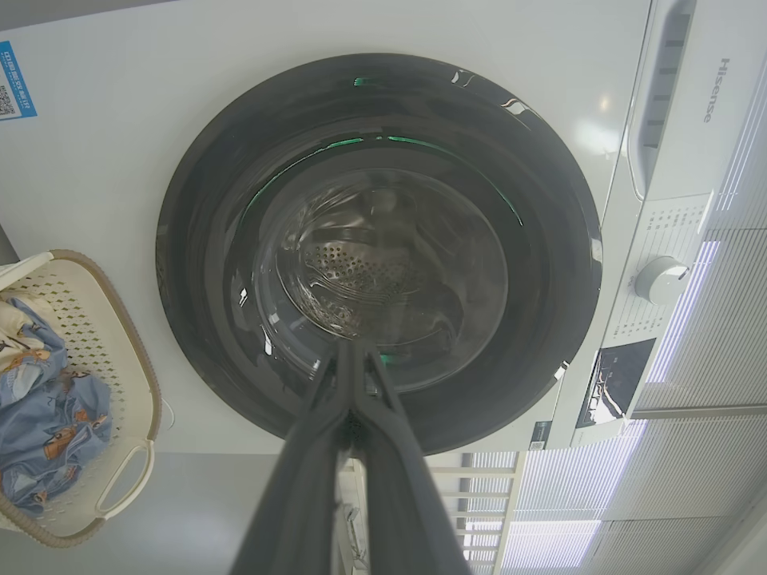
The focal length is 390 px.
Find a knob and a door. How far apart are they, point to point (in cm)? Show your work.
Knob: at (659, 279), depth ≈ 43.6 cm
Door: at (570, 240), depth ≈ 38.9 cm
Gap across the image ≈ 13.2 cm
Depth gap = 43.6 − 38.9 = 4.7 cm
Distance = √(gap across the image² + depth gap²) = √(13.2² + 4.7²) = 14.0 cm
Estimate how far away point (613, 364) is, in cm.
51.7
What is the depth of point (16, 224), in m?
0.444
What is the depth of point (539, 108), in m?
0.358
